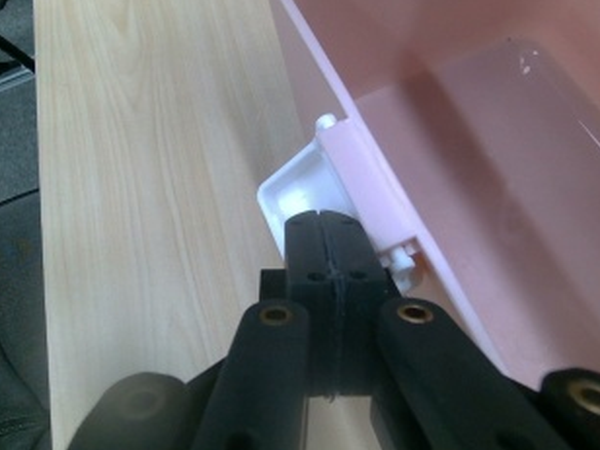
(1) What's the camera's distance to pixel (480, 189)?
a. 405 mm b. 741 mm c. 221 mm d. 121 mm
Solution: c
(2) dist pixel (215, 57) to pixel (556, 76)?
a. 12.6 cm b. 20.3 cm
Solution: b
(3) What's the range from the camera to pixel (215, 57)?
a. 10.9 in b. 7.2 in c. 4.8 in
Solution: a
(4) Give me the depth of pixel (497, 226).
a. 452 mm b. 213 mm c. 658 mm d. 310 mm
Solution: b
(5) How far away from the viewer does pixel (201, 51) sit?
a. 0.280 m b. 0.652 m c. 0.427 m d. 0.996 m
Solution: a
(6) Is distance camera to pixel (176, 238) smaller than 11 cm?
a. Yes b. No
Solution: b
